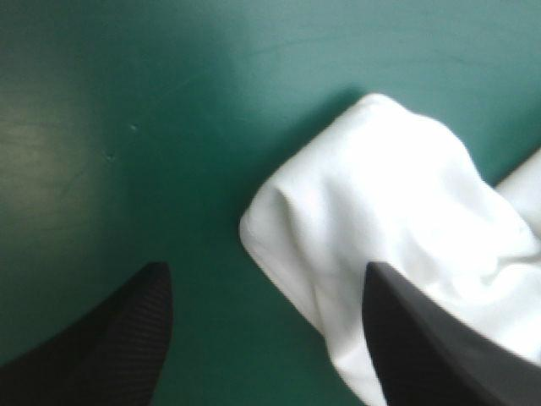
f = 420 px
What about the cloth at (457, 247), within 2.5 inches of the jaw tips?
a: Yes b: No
b
